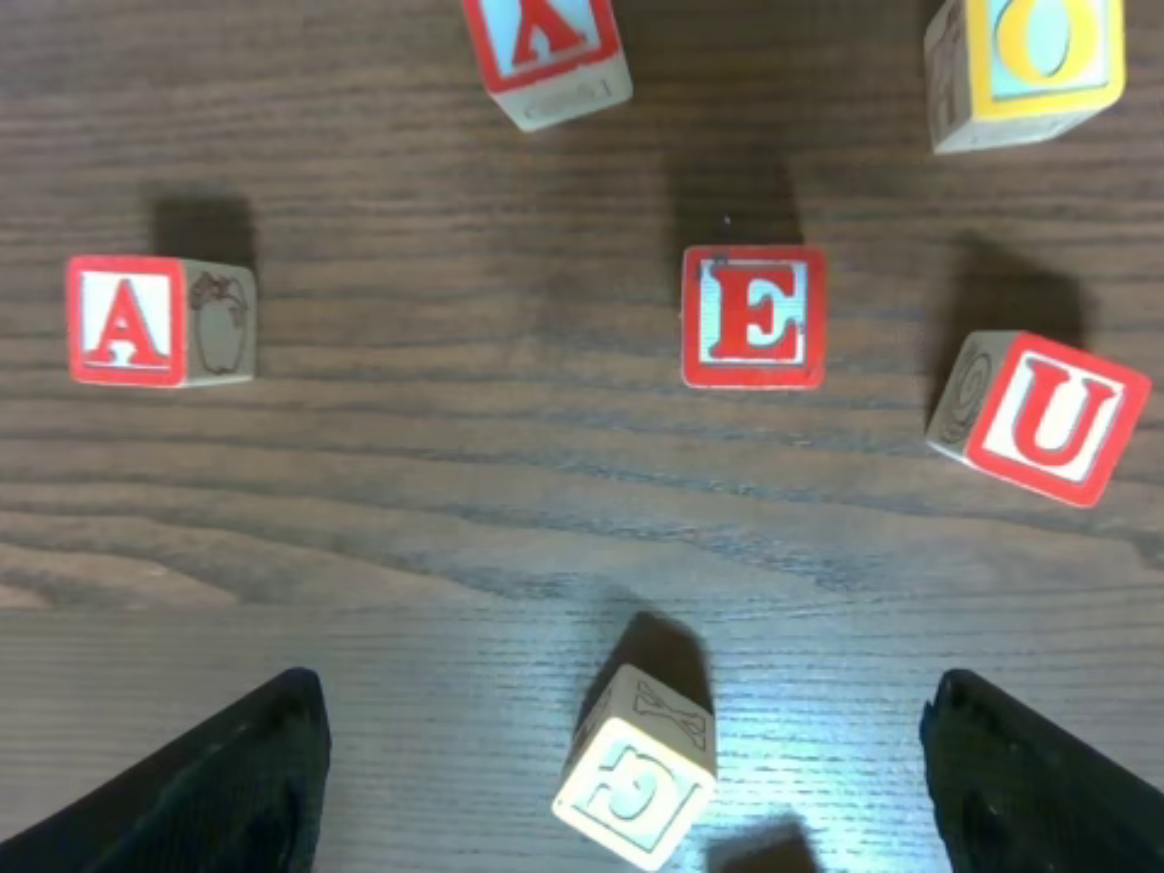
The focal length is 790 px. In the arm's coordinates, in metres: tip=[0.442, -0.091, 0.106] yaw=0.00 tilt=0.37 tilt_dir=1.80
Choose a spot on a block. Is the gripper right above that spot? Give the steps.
Block: at (163, 311)
Spot straight below the gripper: (653, 525)
Gap right in the image ≈ -0.113 m
Gap up in the image ≈ 0.053 m
Image right, in the arm's axes = (cos(yaw), sin(yaw)) = (cos(0.00), sin(0.00)) = (1.000, 0.000)
Image up, in the arm's axes = (-sin(yaw), cos(yaw)) = (0.000, 1.000)
Move = gap right × image right + gap up × image up = -0.113 × (1.000, 0.000) + 0.053 × (0.000, 1.000) = (-0.113, 0.053) m
New position = tip + move = (0.442, -0.091) + (-0.113, 0.053) = (0.329, -0.038) m
Distance to move = √((-0.113)² + 0.053²) = 0.125 m
Lined up (within 0.02 m)? 0.125 ≥ 0.02, so no
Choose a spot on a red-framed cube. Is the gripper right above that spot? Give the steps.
Red-framed cube: at (755, 287)
Spot straight below the gripper: (653, 525)
Gap right in the image ≈ 0.022 m
Gap up in the image ≈ 0.058 m
Image right, in the arm's axes = (cos(yaw), sin(yaw)) = (cos(0.00), sin(0.00)) = (1.000, 0.000)
Image up, in the arm's axes = (-sin(yaw), cos(yaw)) = (0.000, 1.000)
Move = gap right × image right + gap up × image up = 0.022 × (1.000, 0.000) + 0.058 × (0.000, 1.000) = (0.022, 0.058) m
New position = tip + move = (0.442, -0.091) + (0.022, 0.058) = (0.464, -0.033) m
Distance to move = √(0.022² + 0.058²) = 0.062 m
Lined up (within 0.02 m)? 0.062 ≥ 0.02, so no
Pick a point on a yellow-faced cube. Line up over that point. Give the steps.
Yellow-faced cube: at (1026, 56)
Spot straight below the gripper: (653, 525)
Gap right in the image ≈ 0.075 m
Gap up in the image ≈ 0.104 m
Image right, in the arm's axes = (cos(yaw), sin(yaw)) = (cos(0.00), sin(0.00)) = (1.000, 0.000)
Image up, in the arm's axes = (-sin(yaw), cos(yaw)) = (0.000, 1.000)
Move = gap right × image right + gap up × image up = 0.075 × (1.000, 0.000) + 0.104 × (0.000, 1.000) = (0.075, 0.104) m
New position = tip + move = (0.442, -0.091) + (0.075, 0.104) = (0.517, 0.013) m
Distance to move = √(0.075² + 0.104²) = 0.128 m
Lined up before the move (within 0.02 m)? 0.128 ≥ 0.02, so no
